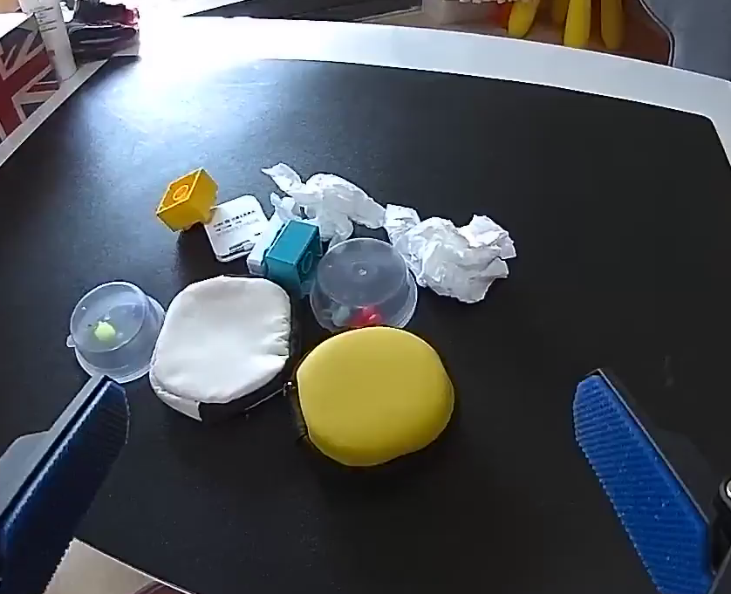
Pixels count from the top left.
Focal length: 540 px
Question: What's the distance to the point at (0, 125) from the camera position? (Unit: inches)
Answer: ~16.8 in

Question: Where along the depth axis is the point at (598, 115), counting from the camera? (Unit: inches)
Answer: ~16.3 in

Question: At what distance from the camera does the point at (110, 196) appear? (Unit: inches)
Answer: ~14.7 in

